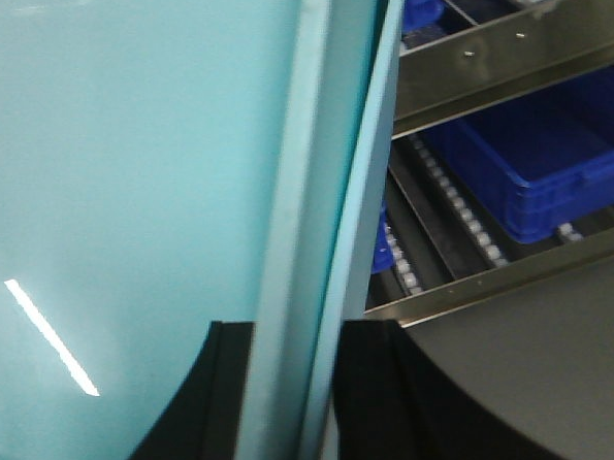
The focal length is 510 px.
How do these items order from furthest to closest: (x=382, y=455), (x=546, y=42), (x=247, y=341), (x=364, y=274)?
(x=546, y=42)
(x=364, y=274)
(x=247, y=341)
(x=382, y=455)

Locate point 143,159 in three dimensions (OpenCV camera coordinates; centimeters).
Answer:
(-6.3, -2.7, 19.6)

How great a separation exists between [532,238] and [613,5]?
19.80 inches

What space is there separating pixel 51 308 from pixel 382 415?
0.515ft

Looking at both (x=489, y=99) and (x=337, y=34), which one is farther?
(x=489, y=99)

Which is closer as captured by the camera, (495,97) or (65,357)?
(65,357)

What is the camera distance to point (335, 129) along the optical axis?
10.7 centimetres

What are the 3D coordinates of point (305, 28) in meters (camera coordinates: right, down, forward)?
(0.000, -0.036, 0.091)

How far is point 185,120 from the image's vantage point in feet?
0.618

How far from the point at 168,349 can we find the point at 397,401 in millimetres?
118

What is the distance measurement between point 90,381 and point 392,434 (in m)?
0.145

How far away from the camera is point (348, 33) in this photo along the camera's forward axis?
0.107 m

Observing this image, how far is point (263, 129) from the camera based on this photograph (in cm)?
17.3

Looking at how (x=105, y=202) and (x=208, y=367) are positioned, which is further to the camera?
(x=105, y=202)

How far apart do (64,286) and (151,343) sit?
0.138ft

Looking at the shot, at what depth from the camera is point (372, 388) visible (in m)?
0.090

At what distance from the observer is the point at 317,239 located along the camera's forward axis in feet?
0.340

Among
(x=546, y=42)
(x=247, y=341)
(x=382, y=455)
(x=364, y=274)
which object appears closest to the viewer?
(x=382, y=455)

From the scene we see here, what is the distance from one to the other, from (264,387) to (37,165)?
0.509 feet

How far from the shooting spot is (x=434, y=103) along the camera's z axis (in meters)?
0.504

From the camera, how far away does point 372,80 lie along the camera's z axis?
122 millimetres

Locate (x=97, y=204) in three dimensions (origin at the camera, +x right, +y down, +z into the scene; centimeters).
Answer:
(-8.1, -1.0, 19.6)

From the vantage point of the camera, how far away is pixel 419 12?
499 millimetres
